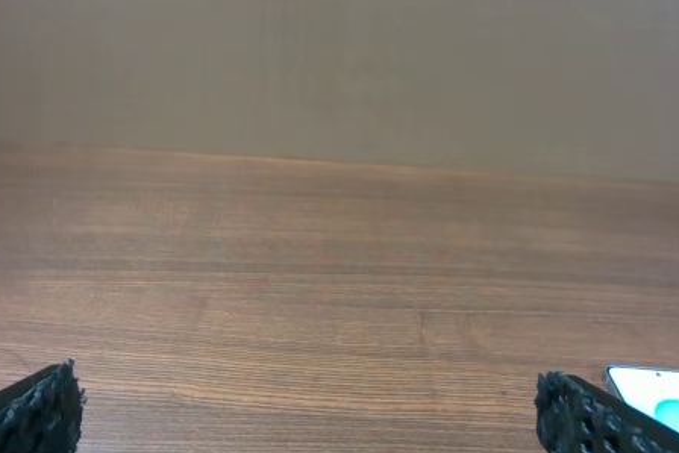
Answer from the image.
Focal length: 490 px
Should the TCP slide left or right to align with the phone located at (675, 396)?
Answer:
right
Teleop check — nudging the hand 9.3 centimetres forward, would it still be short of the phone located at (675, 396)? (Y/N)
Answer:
Y
